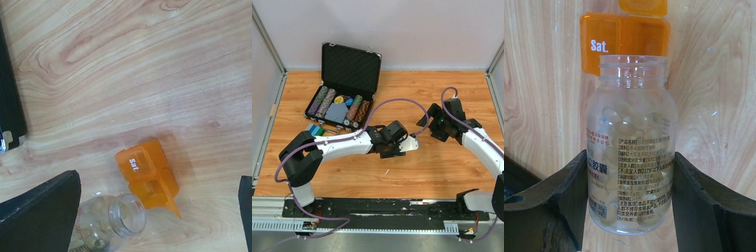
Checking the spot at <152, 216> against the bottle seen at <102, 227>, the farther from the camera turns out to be the spot at <152, 216>.
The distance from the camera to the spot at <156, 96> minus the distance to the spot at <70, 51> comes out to -5.1 cm.
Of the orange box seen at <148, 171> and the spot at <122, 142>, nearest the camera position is the orange box seen at <148, 171>.
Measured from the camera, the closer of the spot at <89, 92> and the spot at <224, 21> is the spot at <224, 21>.
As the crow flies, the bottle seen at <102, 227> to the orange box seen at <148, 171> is 5.9 cm.
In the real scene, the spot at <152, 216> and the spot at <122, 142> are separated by 8.2 cm, point to point.
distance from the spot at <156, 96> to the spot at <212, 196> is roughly 9.9 cm
